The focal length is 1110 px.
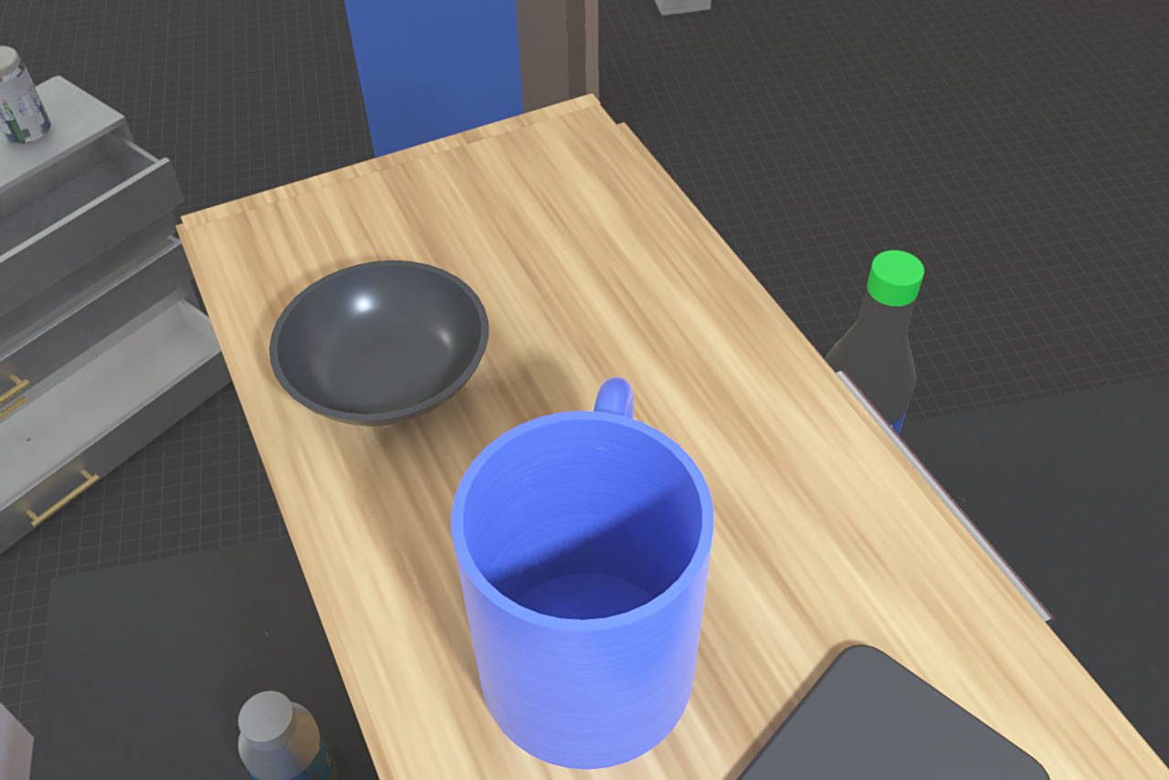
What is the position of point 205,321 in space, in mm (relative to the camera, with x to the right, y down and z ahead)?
(-735, -134, 2163)

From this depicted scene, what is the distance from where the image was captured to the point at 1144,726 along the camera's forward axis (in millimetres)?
715

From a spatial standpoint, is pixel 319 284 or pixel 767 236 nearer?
pixel 319 284

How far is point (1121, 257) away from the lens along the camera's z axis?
2.353 metres

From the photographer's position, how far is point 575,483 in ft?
1.103

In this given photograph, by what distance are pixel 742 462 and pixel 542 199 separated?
0.553 ft

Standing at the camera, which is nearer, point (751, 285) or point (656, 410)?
point (656, 410)

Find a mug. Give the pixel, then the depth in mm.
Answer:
[584, 556], 368 mm

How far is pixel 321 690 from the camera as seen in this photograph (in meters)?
0.739

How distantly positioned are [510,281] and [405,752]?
0.678 feet

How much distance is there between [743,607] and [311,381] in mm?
184

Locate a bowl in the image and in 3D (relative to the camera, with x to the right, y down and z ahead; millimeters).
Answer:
(379, 342), at (-82, -19, 446)

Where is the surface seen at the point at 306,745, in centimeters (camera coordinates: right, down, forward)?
(-16.0, 20.5, 64.1)

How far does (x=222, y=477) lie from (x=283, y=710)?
1471 mm

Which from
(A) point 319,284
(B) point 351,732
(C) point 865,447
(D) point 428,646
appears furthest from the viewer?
(B) point 351,732

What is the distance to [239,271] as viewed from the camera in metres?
0.480

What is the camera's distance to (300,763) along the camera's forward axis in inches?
25.15

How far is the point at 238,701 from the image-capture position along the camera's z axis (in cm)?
73.5

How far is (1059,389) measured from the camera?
2.121m
